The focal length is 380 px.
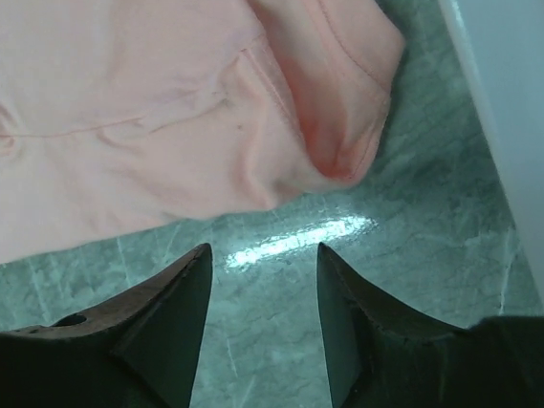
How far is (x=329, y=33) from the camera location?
0.526 feet

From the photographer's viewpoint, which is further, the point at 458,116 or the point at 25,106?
the point at 25,106

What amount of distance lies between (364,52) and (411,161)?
5.2cm

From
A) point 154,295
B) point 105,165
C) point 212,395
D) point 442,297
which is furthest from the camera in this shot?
point 212,395

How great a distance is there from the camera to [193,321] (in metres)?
0.12

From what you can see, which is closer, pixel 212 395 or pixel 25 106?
pixel 25 106

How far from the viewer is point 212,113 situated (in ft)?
0.61

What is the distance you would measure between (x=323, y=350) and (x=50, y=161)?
0.22 metres

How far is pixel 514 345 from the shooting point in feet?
0.10

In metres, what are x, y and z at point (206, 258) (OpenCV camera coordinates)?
(-0.024, 0.020, 0.139)

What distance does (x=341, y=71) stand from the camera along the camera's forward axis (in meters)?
0.16

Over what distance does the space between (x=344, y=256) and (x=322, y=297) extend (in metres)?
0.07

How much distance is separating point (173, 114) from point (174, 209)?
0.05 m

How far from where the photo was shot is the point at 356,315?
8.0 cm

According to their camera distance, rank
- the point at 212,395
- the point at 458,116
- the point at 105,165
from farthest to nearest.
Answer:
the point at 212,395
the point at 105,165
the point at 458,116

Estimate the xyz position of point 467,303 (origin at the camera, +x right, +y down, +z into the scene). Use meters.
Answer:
(0.094, 0.048, 0.179)

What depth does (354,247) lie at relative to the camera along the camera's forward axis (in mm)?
192

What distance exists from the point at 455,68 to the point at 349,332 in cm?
12.2

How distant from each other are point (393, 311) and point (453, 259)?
10.9cm

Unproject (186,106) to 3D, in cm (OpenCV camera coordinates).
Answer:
(-4.4, -5.0, 19.3)

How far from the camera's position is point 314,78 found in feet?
0.56

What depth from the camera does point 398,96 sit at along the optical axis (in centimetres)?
16.2
